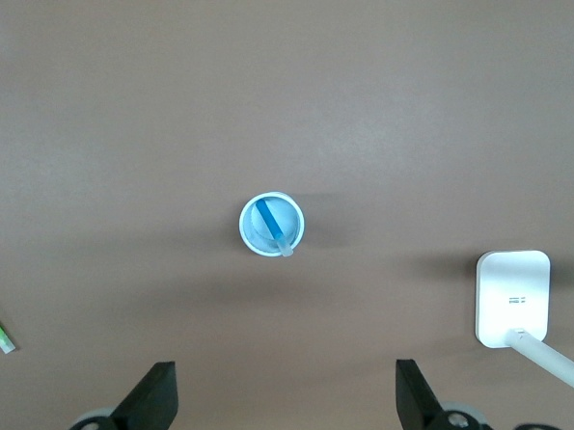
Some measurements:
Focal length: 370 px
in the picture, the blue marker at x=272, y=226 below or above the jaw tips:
above
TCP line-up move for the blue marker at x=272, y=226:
4.2 cm left, 2.5 cm up
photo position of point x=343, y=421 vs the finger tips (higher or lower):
lower
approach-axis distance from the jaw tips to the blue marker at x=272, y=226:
39.3 cm
